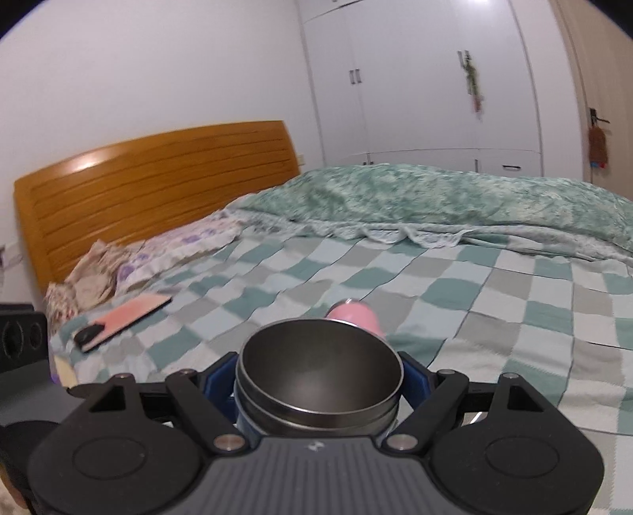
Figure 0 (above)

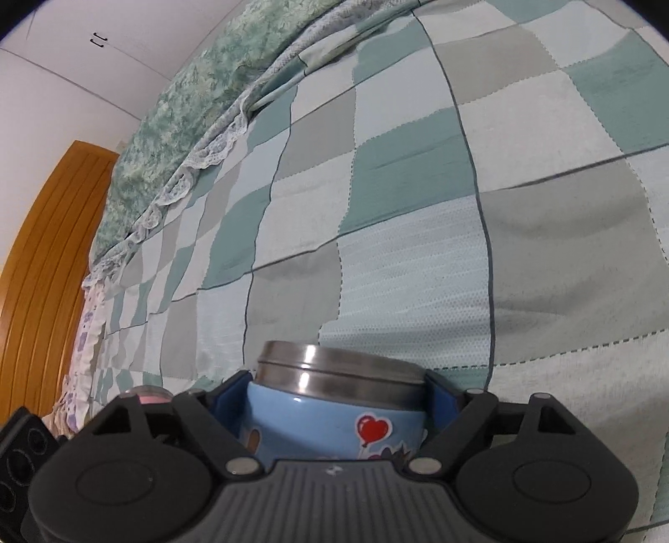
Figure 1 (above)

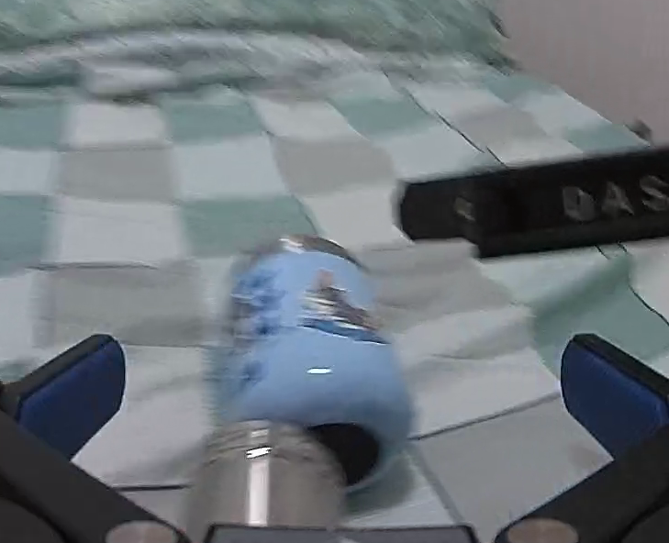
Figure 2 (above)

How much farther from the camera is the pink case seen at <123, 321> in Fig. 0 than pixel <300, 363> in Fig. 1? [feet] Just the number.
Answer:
1.6
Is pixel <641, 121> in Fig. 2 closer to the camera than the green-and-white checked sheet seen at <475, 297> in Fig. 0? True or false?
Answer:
False
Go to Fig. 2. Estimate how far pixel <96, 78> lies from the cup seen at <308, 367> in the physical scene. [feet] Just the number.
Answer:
1.7
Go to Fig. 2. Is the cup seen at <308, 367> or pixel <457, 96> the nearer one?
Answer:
cup seen at <308, 367>
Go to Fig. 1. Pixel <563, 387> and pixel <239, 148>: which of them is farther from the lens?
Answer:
pixel <239, 148>
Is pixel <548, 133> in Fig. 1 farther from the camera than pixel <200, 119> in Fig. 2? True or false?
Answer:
False
